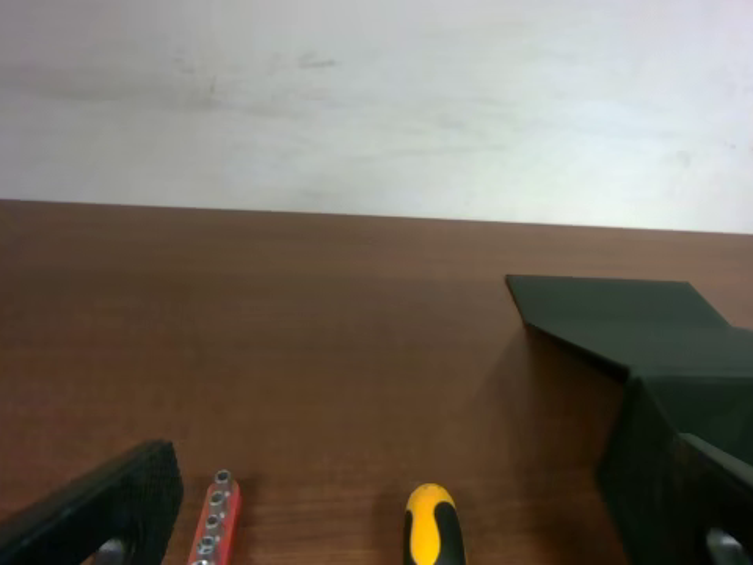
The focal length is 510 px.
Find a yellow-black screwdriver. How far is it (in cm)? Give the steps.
Position in the image: (433, 535)
Endpoints: (405, 524), (458, 524)
Apparent size = 458 - 405 = 53 px
Physical size ≈ 2.6 cm
Distance = focal length × physical size / apparent size = 510 × 2.6 / 53 = 25.0 cm
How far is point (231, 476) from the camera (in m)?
0.27
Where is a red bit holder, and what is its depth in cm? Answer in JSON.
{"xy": [221, 509], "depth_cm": 25.3}
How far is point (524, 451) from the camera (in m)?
0.33
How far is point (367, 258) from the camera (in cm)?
53.5
